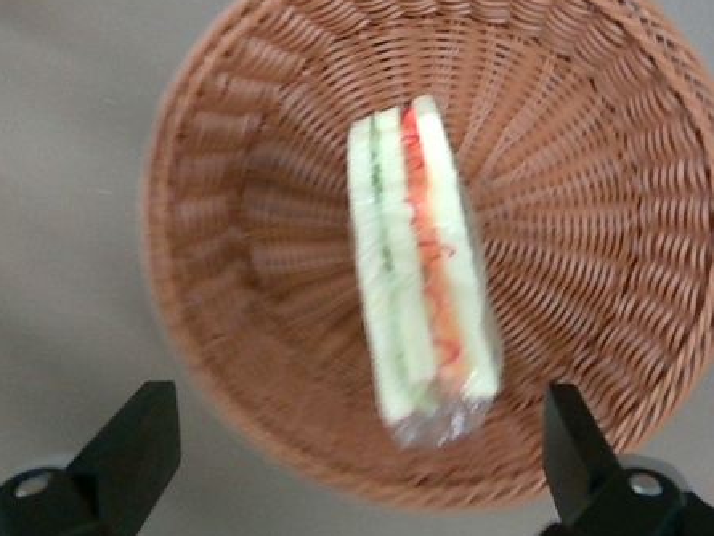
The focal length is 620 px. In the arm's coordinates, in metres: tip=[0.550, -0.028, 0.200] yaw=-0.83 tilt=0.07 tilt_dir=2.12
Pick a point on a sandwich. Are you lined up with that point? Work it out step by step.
Sandwich: at (417, 263)
Going straight down, the gripper lands at: (395, 287)
Error right in the picture ≈ 0.009 m
Error up in the picture ≈ 0.008 m
Picture right, in the arm's axes = (cos(yaw), sin(yaw)) = (cos(-0.83), sin(-0.83)) = (0.675, -0.738)
Picture up, in the arm's axes = (-sin(yaw), cos(yaw)) = (0.738, 0.675)
Move = error right × picture right + error up × picture up = 0.009 × (0.675, -0.738) + 0.008 × (0.738, 0.675) = (0.012, -0.001) m
Goal = tip + move = (0.550, -0.028) + (0.012, -0.001) = (0.562, -0.029) m
Distance to move = √(0.012² + (-0.001)²) = 0.012 m
Lined up (within 0.02 m)? 0.012 < 0.02, so yes
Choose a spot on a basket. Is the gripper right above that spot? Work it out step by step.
Basket: at (616, 122)
Going straight down, the gripper lands at: (395, 287)
Error right in the picture ≈ 0.111 m
Error up in the picture ≈ 0.062 m
Picture right, in the arm's axes = (cos(yaw), sin(yaw)) = (cos(-0.83), sin(-0.83)) = (0.675, -0.738)
Picture up, in the arm's axes = (-sin(yaw), cos(yaw)) = (0.738, 0.675)
Move = error right × picture right + error up × picture up = 0.111 × (0.675, -0.738) + 0.062 × (0.738, 0.675) = (0.121, -0.040) m
Goal = tip + move = (0.550, -0.028) + (0.121, -0.040) = (0.671, -0.068) m
Distance to move = √(0.121² + (-0.040)²) = 0.127 m
Lined up (within 0.02 m)? 0.127 ≥ 0.02, so no
